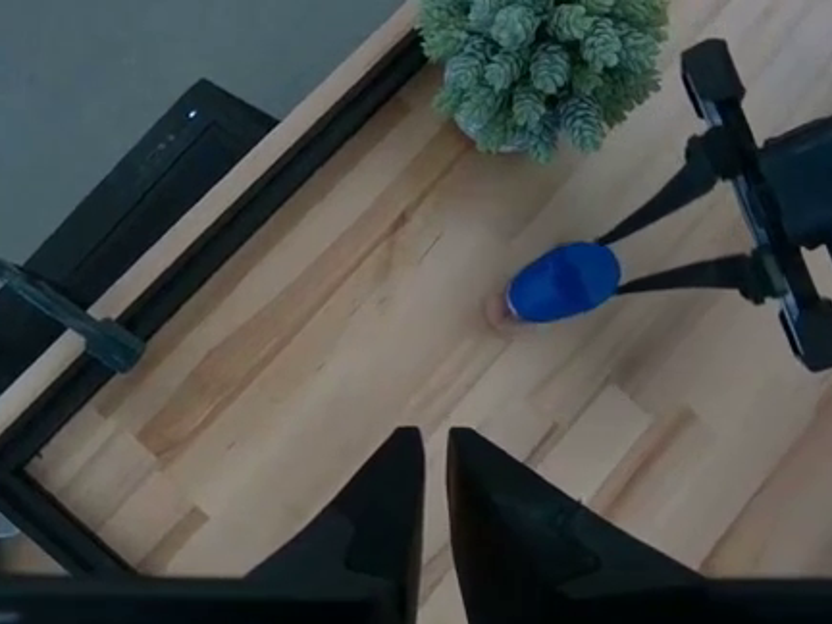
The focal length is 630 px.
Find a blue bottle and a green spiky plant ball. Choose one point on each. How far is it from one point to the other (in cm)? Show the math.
Blue bottle: at (565, 286), depth ≈ 35.8 cm
Green spiky plant ball: at (547, 64), depth ≈ 32.8 cm
Difference across the image ≈ 11.5 cm
Depth difference = 35.8 - 32.8 = 3.0 cm
Distance = sqrt(difference across the image^2 + depth difference^2) = sqrt(11.5^2 + 3.0^2) = 11.9 cm
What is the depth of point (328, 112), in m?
0.42
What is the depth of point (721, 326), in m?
0.46
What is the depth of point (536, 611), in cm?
6.7
